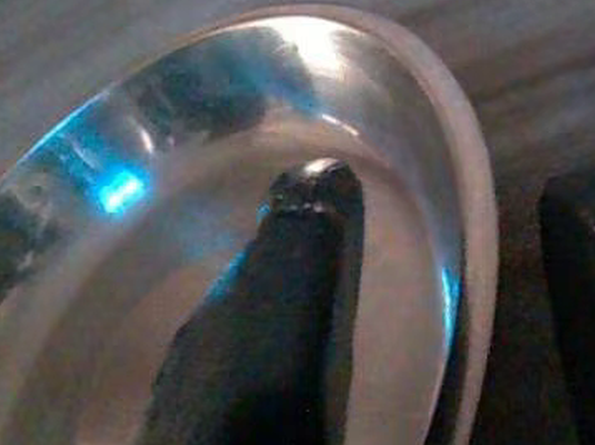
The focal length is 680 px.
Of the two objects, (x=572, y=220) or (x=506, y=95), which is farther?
(x=506, y=95)

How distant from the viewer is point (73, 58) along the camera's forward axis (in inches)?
12.37

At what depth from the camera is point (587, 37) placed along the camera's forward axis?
0.125 m

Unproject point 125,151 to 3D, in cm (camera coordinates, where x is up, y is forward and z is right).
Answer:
(2.1, 20.5, -5.0)

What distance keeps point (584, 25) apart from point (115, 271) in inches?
5.69

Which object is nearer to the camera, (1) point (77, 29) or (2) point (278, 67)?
(2) point (278, 67)

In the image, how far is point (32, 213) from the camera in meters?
0.206

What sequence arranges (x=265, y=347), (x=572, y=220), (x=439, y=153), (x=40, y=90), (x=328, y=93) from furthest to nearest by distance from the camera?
(x=40, y=90) → (x=328, y=93) → (x=439, y=153) → (x=572, y=220) → (x=265, y=347)

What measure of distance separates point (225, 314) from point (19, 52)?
0.355m

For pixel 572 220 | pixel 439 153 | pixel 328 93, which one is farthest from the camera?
pixel 328 93

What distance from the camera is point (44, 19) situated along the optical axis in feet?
1.264

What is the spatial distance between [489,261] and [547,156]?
0.131ft

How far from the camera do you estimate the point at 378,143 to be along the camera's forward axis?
158 millimetres

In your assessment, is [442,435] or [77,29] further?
[77,29]

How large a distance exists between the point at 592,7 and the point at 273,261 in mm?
95

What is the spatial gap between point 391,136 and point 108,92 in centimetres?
8.7

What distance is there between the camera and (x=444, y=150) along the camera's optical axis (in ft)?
0.380

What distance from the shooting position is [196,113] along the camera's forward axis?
0.643ft

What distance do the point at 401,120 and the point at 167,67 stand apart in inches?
2.94

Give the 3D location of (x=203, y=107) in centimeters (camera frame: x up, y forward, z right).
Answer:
(3.3, 19.4, -2.6)

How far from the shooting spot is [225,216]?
0.190 metres

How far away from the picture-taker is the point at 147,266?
20.2cm

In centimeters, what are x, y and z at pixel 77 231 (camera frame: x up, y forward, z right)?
(-0.2, 20.8, -6.3)
